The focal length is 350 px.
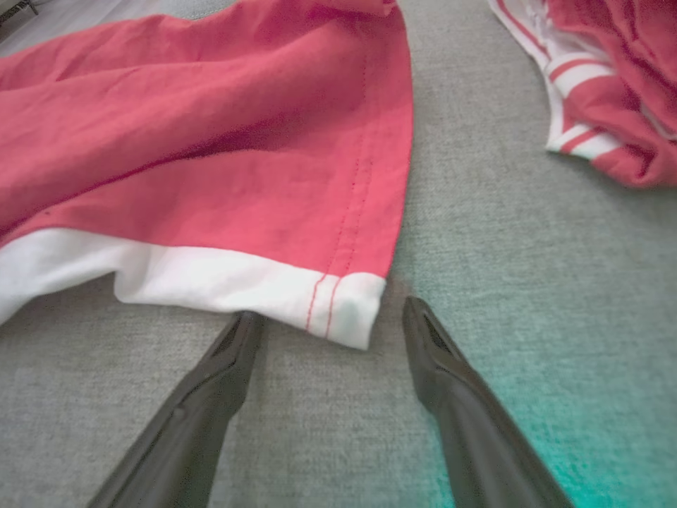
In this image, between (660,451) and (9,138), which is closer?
(660,451)

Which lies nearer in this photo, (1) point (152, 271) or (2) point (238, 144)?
(1) point (152, 271)

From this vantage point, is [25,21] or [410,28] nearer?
[410,28]

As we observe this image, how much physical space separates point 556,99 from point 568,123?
17 millimetres

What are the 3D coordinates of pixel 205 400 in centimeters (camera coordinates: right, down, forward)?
(-2.8, 3.1, 7.0)

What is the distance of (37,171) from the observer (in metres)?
0.10

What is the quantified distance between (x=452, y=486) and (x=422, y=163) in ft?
0.33

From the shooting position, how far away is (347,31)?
0.13m

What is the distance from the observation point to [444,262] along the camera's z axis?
0.10m

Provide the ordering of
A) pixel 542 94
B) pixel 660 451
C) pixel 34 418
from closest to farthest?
pixel 660 451 → pixel 34 418 → pixel 542 94

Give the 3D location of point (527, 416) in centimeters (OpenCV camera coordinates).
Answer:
(4.5, 3.8, 8.0)

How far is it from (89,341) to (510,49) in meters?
0.21

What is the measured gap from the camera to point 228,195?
11.7 centimetres

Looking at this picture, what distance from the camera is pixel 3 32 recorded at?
2.07 m

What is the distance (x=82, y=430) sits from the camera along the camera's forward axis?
3.60 inches

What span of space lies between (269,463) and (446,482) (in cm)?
4.2

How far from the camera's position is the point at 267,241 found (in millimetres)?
108

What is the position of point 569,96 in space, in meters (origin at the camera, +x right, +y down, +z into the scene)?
(0.078, -0.053, 0.122)

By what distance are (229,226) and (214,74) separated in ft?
0.19

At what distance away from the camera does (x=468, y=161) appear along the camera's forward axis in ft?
0.41

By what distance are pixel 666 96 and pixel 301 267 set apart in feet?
0.40

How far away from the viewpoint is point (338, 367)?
0.299 ft

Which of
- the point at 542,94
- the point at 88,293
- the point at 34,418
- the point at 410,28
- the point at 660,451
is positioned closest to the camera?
the point at 660,451
